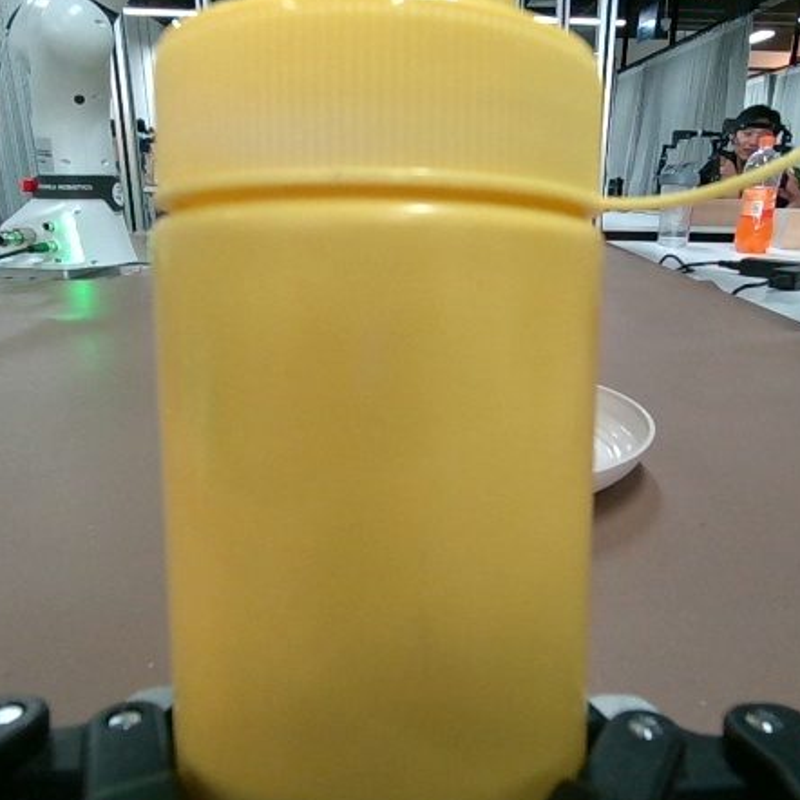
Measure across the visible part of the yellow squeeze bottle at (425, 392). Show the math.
True size ≈ 5.4 cm
Opposite edges: (160, 392), (594, 392)
Apparent size = 594 − 160 = 434 px
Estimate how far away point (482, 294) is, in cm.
7.6
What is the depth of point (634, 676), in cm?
23.3
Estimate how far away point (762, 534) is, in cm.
32.6
